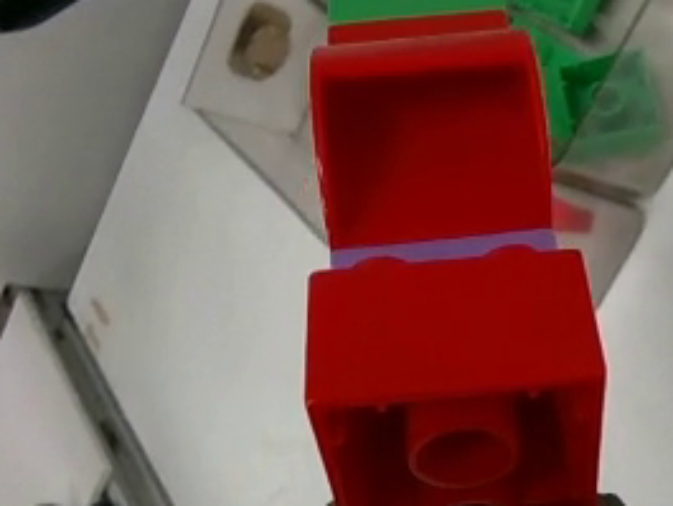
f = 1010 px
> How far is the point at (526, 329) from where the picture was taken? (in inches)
4.3 in
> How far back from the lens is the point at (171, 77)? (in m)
0.669 m
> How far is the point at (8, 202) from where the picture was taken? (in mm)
778 mm
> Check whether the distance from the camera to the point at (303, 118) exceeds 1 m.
No
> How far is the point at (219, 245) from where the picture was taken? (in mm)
599 mm
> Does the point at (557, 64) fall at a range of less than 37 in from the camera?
Yes
